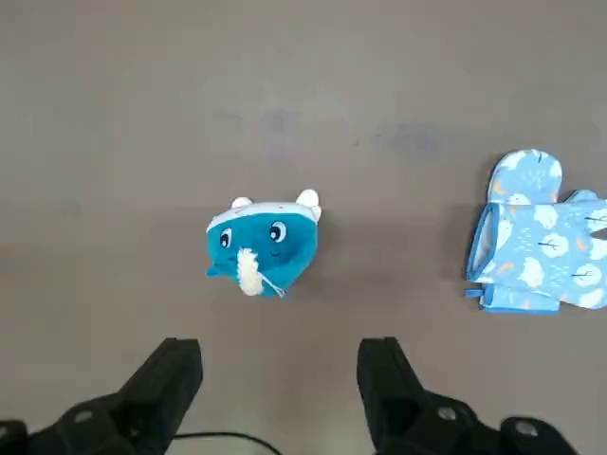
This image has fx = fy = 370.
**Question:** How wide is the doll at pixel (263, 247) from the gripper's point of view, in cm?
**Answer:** 13.6 centimeters

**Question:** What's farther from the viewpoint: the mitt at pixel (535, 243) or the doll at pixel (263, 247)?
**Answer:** the mitt

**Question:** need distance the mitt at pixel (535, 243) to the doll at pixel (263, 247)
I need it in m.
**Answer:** 0.427 meters

